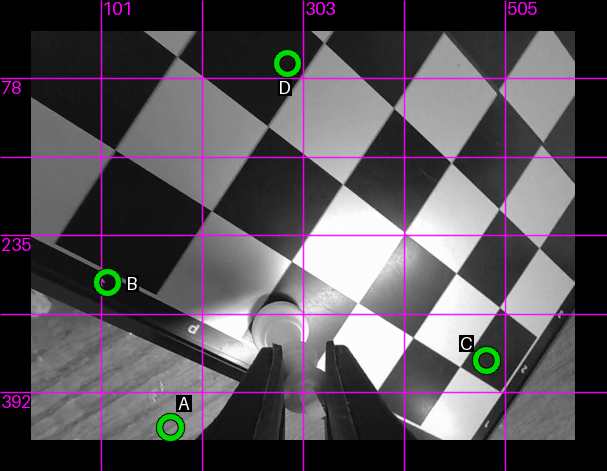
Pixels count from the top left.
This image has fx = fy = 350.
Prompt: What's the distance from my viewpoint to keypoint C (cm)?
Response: 15.8 centimetres

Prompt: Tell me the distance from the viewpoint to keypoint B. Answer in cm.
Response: 10.5 centimetres

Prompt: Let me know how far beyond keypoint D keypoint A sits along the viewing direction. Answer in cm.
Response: 2.9 centimetres

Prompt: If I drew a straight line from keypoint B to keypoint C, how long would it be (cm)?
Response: 15.8 centimetres

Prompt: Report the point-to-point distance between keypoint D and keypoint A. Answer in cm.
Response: 14.0 centimetres

